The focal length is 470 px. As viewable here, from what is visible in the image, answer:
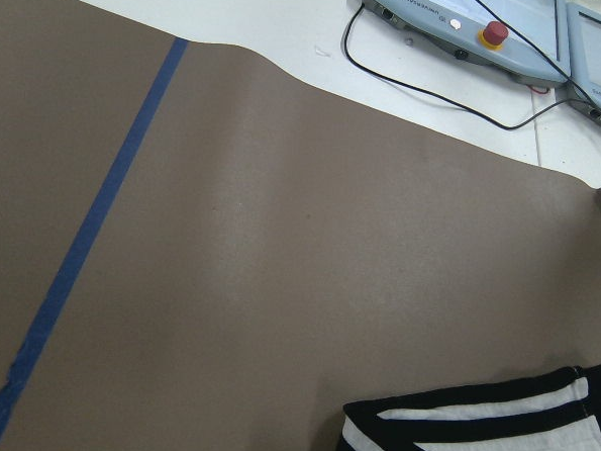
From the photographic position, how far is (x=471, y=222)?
34.9 centimetres

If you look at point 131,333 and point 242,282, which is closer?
point 131,333

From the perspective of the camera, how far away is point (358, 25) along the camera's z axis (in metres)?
0.594

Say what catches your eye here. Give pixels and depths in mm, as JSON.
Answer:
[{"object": "striped sleeve", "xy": [502, 430], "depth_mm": 271}]

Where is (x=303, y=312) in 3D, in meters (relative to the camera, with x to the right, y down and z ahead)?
(0.002, 0.052, 0.278)

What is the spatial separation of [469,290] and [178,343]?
0.194 meters

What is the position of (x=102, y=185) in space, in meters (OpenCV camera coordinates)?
(-0.118, -0.024, 0.279)

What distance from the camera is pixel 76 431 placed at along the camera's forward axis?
218 mm

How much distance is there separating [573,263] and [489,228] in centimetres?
7.3

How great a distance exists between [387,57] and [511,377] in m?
0.417

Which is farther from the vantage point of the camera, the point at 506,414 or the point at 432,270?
the point at 432,270

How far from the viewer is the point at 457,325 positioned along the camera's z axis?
30.4 cm

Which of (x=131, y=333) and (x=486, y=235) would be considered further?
(x=486, y=235)

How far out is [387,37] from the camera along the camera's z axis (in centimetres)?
59.8

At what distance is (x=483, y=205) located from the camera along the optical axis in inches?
14.21

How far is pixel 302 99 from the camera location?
14.12 inches

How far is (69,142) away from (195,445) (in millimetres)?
191

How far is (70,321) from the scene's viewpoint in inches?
9.42
